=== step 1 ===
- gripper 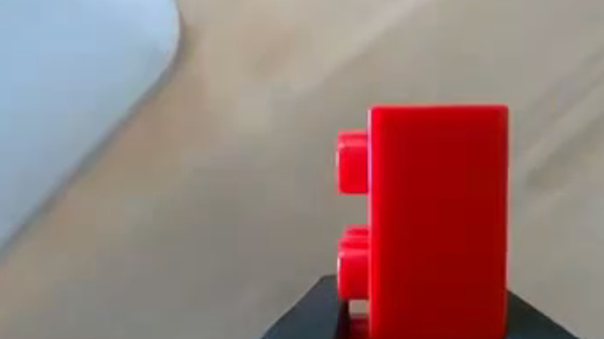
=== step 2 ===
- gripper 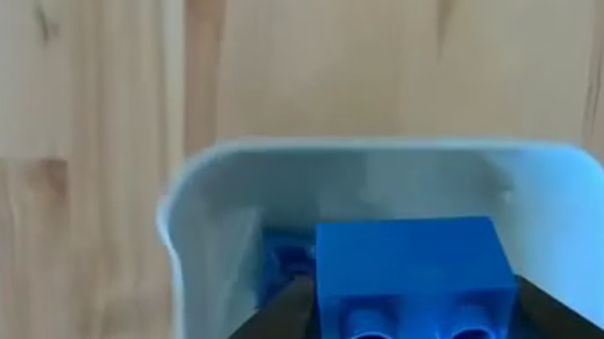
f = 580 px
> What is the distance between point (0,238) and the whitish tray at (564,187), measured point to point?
22.3 cm
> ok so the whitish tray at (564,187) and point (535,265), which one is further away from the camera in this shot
point (535,265)
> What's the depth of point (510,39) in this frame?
25.7 cm
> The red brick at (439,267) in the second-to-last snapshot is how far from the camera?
7.7 cm
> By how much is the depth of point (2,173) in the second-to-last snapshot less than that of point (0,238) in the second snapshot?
7.4 cm
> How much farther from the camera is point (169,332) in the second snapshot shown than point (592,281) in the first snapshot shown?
9.6 cm
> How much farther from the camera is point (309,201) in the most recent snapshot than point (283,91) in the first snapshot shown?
5.2 cm
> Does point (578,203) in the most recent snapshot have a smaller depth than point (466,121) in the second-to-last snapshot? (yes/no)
no
